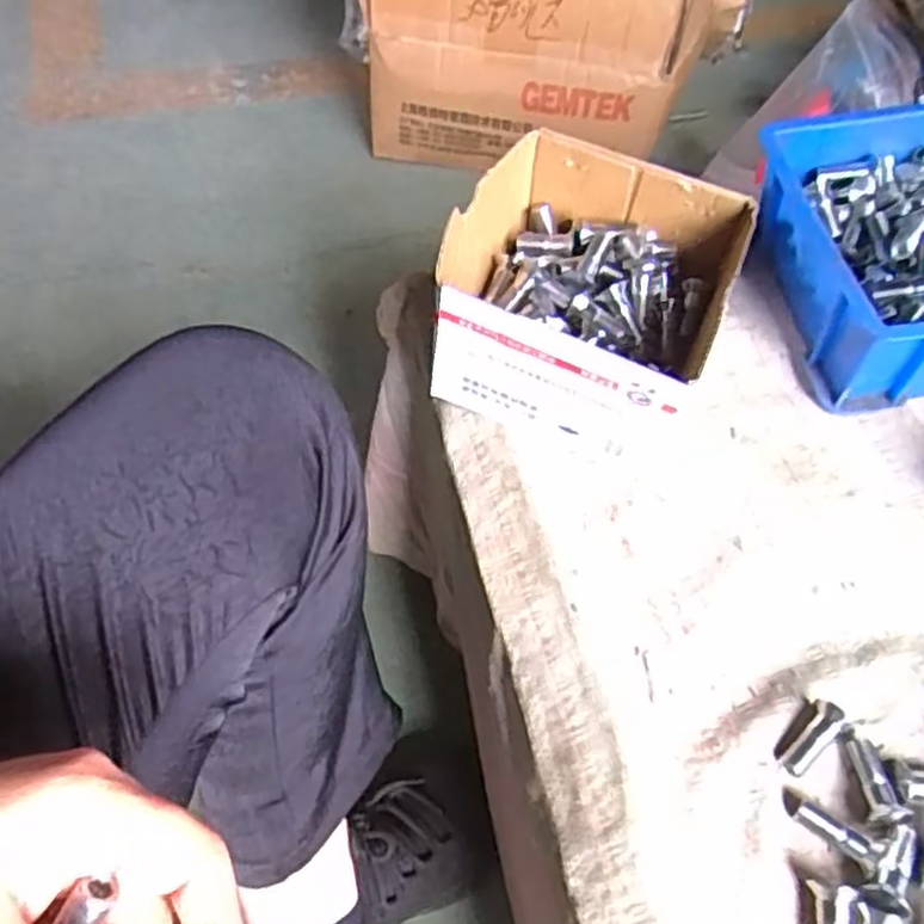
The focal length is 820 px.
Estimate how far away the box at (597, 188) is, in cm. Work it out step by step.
Endpoints: (440, 246), (716, 338)
Actual span ≈ 15.9 cm
Apparent span = √((716 − 440)² + (338 − 246)²) = 291 px
Depth = focal length × actual span ÷ apparent span = 820 × 15.9 ÷ 291 = 44.8 cm
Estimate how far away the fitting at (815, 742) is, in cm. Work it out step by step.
Endpoints: (837, 706), (779, 766)
Actual span ≈ 3.7 cm
Apparent span = √((837 − 779)² + (766 − 706)²) = 83 px
Depth = focal length × actual span ÷ apparent span = 820 × 3.7 ÷ 83 = 36.6 cm
